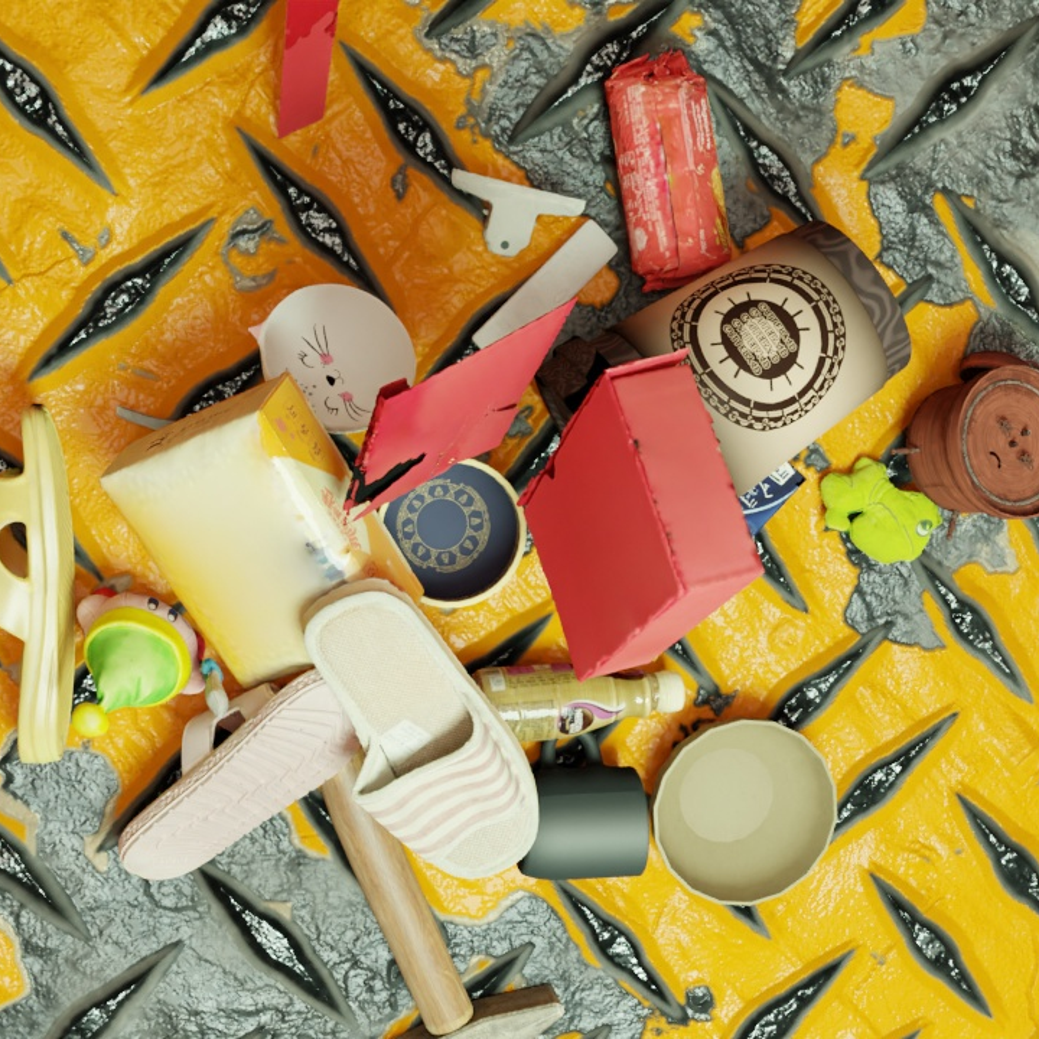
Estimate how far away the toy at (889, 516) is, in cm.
106.8
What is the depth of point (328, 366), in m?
0.946
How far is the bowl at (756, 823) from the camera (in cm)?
107.0
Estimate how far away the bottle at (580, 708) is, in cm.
103.6
